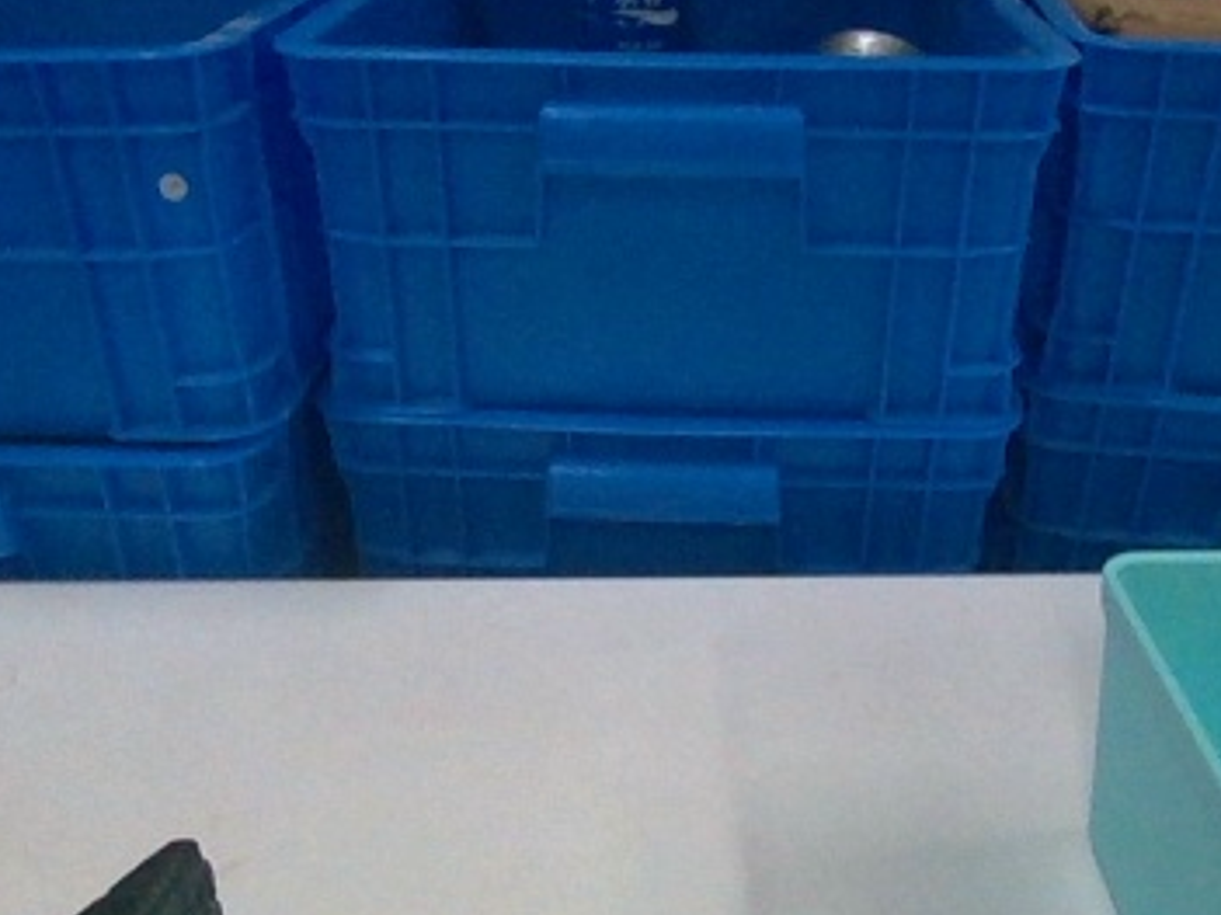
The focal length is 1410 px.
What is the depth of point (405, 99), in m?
0.552
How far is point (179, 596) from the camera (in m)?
0.590
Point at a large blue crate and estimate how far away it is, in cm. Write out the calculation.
Position in the image: (746, 220)
Endpoints: (318, 166), (1034, 166)
Size in pixels = 1034 − 318 = 716 px
Actual size ≈ 28.9 cm
Depth = focal length × actual size ÷ size in pixels = 1410 × 28.9 ÷ 716 = 56.9 cm
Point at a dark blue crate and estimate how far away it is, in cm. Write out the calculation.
Position in the image: (478, 492)
Endpoints: (347, 488), (987, 501)
Size in pixels = √((987 − 347)² + (501 − 488)²) = 640 px
Actual size ≈ 29.2 cm
Depth = focal length × actual size ÷ size in pixels = 1410 × 29.2 ÷ 640 = 64.3 cm
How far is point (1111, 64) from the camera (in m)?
0.579
